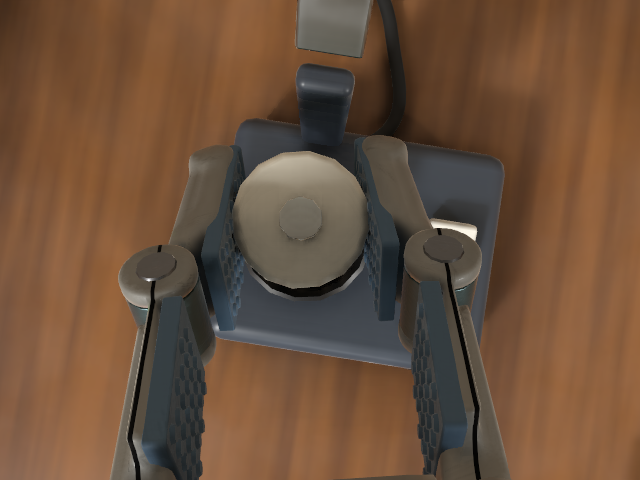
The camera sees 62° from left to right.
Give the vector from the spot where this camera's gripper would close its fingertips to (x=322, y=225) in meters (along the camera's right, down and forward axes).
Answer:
(0.005, 0.004, -0.016)

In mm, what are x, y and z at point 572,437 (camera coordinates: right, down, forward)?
(113, 88, 237)

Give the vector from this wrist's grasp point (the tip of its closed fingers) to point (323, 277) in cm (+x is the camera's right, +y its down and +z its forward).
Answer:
(0.6, 1.6, -1.6)

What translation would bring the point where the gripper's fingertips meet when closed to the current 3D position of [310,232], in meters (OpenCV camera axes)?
(0.003, 0.006, -0.018)

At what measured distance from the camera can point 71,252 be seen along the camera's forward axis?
0.239m

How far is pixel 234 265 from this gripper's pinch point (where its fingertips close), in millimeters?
24

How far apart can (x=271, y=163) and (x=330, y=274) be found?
0.094 ft

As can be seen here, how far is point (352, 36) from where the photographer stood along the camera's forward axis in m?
0.131

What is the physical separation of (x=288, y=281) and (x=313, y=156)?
1.14 inches

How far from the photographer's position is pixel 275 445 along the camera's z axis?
9.28 inches

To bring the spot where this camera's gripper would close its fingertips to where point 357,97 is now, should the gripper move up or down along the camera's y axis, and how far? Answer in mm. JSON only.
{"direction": "up", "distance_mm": 58}

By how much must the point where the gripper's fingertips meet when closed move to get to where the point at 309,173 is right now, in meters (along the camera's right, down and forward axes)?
(0.002, -0.008, -0.015)

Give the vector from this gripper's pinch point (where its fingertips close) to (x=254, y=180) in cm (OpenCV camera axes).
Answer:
(-1.0, -0.6, -1.6)

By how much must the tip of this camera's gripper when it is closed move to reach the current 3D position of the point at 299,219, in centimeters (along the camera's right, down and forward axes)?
(0.0, 0.3, -1.8)

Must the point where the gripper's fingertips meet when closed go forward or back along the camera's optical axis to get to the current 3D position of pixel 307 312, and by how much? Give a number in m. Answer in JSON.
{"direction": "forward", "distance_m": 0.067}

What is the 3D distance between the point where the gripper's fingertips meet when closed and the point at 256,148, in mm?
78

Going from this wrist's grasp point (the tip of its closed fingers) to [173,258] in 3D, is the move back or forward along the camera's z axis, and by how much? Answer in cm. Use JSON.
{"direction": "back", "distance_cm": 3.3}

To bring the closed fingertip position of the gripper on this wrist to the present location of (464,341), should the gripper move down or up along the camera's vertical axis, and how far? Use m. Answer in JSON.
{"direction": "down", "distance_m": 0.024}

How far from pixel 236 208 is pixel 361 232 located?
0.029m

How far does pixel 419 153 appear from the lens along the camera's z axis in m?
0.207
